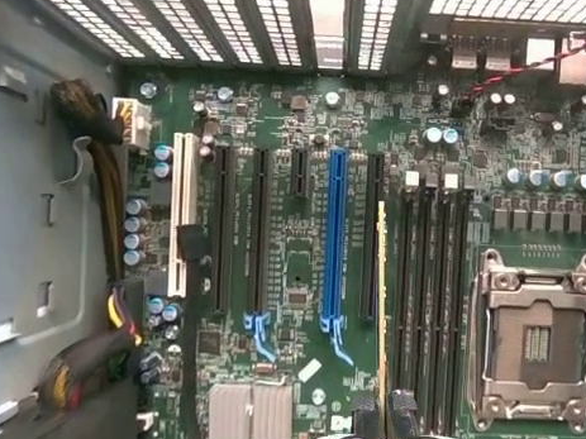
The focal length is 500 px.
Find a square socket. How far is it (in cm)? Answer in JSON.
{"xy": [538, 342], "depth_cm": 28.0}
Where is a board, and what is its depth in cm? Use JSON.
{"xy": [295, 272], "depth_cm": 27.6}
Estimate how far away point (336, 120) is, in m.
0.28
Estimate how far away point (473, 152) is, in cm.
27.7
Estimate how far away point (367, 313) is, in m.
0.27
